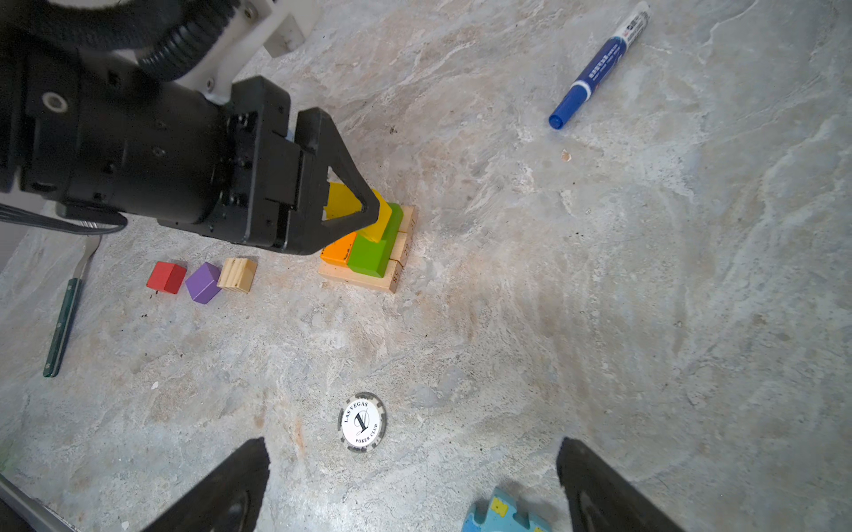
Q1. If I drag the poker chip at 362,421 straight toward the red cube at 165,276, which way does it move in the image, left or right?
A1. left

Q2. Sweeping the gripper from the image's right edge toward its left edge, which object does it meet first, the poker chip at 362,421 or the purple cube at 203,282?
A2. the poker chip

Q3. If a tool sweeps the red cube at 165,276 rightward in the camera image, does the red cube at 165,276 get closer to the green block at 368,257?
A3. yes

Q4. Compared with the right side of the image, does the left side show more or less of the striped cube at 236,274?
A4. more

